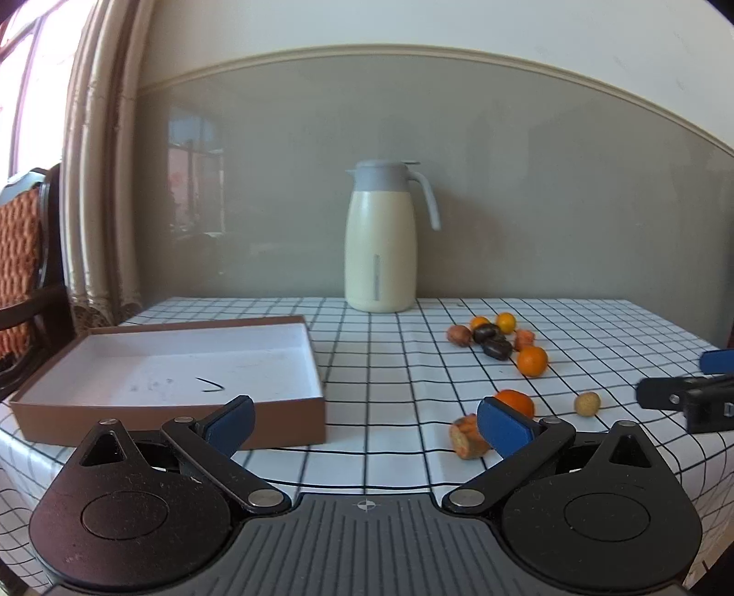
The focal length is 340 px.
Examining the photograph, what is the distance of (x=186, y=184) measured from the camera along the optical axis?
2.232 feet

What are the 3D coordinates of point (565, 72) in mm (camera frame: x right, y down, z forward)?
(488, -598, 572)

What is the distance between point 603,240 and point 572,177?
174 millimetres

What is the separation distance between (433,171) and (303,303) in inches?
15.25

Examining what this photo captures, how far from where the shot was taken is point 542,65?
0.57 metres

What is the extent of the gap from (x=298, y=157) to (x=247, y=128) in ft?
0.47

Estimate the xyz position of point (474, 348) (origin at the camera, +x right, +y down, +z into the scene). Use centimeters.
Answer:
(15.2, 4.5, 47.0)

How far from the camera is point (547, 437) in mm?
82

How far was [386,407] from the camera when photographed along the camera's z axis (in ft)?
1.09

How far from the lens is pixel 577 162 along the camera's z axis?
0.64 m

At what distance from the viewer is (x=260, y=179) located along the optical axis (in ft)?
2.23

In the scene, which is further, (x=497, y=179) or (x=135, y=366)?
(x=497, y=179)

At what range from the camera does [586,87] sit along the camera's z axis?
0.58 m

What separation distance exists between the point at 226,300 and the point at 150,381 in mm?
372

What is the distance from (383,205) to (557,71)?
0.59 metres

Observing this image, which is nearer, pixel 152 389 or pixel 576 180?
pixel 152 389

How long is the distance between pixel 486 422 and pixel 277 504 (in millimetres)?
92

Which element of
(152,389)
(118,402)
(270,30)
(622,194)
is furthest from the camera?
(622,194)

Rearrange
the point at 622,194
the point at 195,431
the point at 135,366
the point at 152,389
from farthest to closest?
1. the point at 622,194
2. the point at 135,366
3. the point at 152,389
4. the point at 195,431

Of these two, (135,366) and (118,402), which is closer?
(118,402)

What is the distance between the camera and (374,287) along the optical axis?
599 mm

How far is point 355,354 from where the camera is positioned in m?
0.45

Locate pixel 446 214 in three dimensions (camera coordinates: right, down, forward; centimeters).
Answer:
(16.9, -21.6, 69.2)
